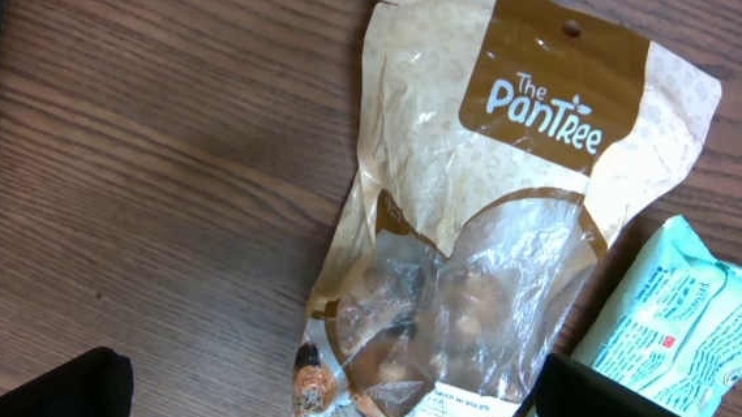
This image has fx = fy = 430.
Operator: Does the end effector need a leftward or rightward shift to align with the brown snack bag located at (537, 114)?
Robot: right
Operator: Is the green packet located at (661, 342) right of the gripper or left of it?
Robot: right
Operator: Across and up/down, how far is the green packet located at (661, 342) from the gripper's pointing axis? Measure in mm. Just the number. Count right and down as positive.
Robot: (152, 59)
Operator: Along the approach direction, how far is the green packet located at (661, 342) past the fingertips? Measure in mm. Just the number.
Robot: 76
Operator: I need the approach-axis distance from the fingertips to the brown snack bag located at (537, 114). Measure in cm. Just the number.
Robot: 9.1
